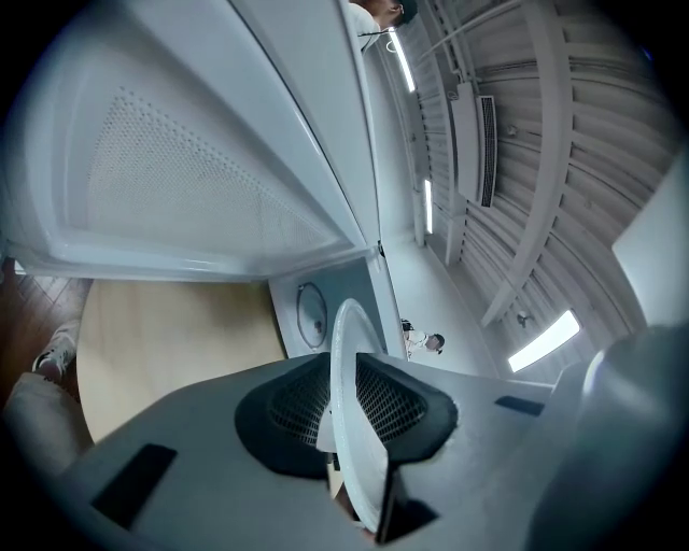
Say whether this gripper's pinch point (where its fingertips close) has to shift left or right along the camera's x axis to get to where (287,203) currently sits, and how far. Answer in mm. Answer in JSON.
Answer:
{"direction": "left", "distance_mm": 49}

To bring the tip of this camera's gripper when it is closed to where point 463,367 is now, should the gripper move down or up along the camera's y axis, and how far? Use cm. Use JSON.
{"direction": "down", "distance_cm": 146.8}

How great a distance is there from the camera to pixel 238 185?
7.5 centimetres

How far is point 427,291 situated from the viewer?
329.3cm

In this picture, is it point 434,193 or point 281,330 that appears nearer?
point 281,330

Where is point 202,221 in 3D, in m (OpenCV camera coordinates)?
(-0.103, -0.039, 0.092)

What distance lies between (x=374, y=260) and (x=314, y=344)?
0.890ft

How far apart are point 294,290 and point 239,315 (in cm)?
13.9

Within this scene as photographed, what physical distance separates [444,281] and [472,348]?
153.3cm

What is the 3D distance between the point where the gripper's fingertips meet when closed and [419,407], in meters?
0.06

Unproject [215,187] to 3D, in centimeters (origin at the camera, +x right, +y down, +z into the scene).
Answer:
(-7.2, -4.8, 6.9)

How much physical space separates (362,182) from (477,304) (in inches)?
144.61

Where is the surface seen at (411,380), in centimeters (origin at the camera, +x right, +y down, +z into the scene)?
(3.1, 5.1, 6.7)

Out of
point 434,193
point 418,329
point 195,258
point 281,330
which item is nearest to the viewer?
point 195,258

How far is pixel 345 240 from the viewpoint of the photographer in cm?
21.4

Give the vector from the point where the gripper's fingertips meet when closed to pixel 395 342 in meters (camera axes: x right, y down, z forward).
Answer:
(0.079, 0.067, 0.158)

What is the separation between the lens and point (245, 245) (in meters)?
0.16

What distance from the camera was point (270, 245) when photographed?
0.17 metres

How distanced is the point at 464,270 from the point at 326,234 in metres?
4.08

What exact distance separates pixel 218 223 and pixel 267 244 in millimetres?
70

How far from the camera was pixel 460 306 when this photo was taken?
2.80m

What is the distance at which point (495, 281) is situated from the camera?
2.21 m

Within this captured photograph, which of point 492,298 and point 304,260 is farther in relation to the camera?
point 492,298

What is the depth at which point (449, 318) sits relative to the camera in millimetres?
2744

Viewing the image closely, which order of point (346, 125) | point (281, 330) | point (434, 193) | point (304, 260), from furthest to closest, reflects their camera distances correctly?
point (434, 193)
point (281, 330)
point (304, 260)
point (346, 125)

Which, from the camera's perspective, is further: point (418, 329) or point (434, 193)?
point (434, 193)

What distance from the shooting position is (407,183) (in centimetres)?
362.4
